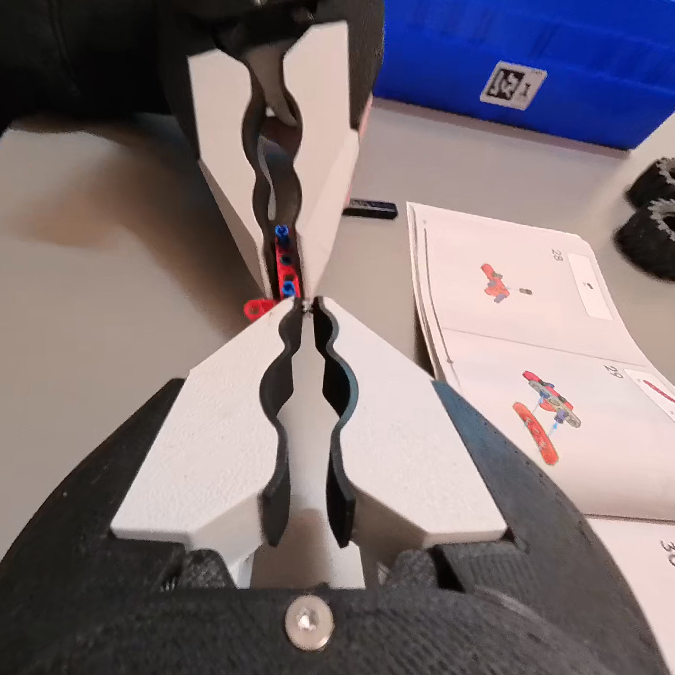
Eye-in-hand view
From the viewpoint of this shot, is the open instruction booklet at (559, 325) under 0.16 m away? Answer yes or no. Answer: no
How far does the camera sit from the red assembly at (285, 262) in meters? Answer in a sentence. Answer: Judging by eye, the red assembly at (285, 262) is 0.161 m from the camera.
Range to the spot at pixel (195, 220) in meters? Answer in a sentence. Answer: The spot at pixel (195, 220) lies at roughly 0.226 m from the camera.
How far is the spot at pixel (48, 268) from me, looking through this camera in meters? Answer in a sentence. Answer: The spot at pixel (48, 268) has a depth from the camera of 0.188 m.
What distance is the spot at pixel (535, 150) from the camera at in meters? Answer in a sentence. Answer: The distance from the camera to the spot at pixel (535, 150) is 0.353 m.
